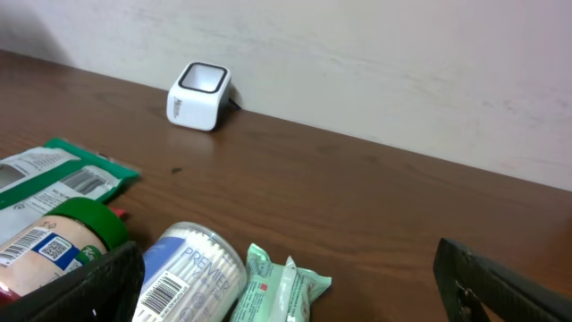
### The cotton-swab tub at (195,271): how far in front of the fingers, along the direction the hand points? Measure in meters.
approx. 0.073 m

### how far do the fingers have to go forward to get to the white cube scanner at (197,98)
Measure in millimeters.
approx. 413 mm

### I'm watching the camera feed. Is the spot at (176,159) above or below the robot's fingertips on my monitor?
above

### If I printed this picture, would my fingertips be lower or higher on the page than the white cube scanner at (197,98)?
lower

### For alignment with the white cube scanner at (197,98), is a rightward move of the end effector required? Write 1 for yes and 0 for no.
0

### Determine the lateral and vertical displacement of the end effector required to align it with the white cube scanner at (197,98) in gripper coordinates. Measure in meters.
0.147 m to the left, 0.038 m down

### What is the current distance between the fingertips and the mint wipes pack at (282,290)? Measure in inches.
approx. 6.3 in

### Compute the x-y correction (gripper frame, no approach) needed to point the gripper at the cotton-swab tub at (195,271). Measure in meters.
0.059 m to the left, 0.077 m down

